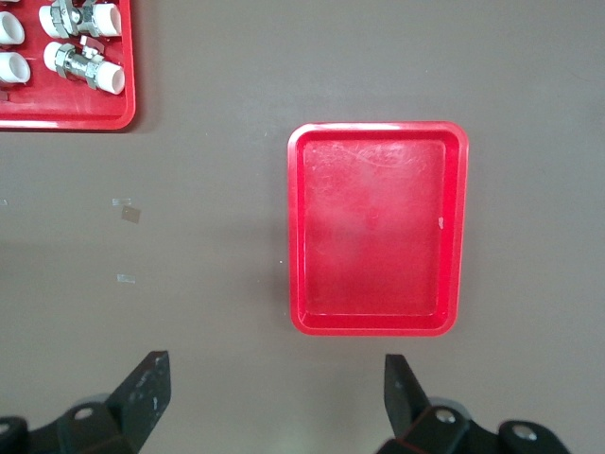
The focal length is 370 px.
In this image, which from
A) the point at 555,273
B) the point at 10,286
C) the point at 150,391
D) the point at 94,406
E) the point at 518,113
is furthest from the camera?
the point at 10,286

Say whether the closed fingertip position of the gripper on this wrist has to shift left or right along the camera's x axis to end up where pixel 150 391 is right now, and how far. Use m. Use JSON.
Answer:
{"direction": "left", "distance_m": 0.045}

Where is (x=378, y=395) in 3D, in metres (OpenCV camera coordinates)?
(0.129, 0.292, 0.636)

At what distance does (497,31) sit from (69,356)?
0.878 meters

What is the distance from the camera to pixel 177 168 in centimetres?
58.1

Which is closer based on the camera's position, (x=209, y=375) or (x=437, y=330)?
(x=437, y=330)

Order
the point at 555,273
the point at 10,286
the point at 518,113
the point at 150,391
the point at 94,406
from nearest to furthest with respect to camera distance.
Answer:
the point at 94,406 < the point at 150,391 < the point at 518,113 < the point at 555,273 < the point at 10,286

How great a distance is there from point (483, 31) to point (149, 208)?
574 mm

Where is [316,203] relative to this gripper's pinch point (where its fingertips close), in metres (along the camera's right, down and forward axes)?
(0.029, -0.099, 0.416)

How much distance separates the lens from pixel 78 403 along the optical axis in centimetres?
66.8

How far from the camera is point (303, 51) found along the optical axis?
0.540m

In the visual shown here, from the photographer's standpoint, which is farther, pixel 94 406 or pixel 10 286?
pixel 10 286

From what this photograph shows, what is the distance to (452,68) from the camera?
534 mm

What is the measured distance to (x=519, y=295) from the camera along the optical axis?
0.591m

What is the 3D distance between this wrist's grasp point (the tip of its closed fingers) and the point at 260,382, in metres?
0.528

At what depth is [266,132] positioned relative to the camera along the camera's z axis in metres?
0.564

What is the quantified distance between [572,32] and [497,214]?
27.4 cm

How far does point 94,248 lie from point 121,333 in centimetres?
15.7

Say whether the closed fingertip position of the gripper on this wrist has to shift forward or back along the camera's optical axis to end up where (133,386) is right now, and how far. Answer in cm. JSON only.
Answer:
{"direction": "back", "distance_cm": 4.3}

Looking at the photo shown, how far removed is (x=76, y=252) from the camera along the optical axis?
0.615 m

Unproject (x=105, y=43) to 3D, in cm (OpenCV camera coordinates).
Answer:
(-29.8, -27.7, 54.2)

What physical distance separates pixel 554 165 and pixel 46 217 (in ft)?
2.680

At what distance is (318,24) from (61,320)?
2.138ft

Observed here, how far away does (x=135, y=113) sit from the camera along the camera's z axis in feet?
1.857

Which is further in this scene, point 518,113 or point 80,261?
point 80,261

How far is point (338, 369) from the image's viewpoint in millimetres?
631

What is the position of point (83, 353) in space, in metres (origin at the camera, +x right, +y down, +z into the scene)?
(-0.396, 0.223, 0.649)
